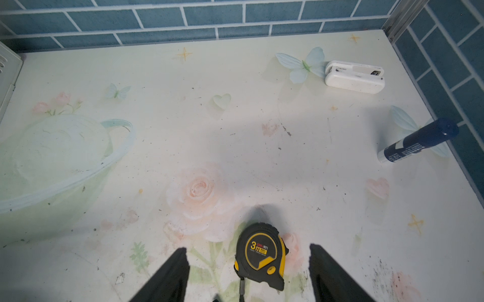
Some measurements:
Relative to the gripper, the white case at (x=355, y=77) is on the right.
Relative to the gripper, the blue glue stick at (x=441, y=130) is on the right.
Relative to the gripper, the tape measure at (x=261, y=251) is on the right.
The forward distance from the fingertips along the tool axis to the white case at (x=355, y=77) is 11.2 inches.
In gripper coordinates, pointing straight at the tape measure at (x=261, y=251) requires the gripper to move down.
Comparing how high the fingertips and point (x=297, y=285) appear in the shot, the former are higher.
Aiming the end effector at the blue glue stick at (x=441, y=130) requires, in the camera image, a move up.
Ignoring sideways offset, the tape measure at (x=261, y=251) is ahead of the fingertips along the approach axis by 2.9 inches.
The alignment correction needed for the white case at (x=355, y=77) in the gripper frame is 8.0 inches to the right and 2.8 inches up.
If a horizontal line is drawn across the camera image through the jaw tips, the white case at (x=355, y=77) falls above it.
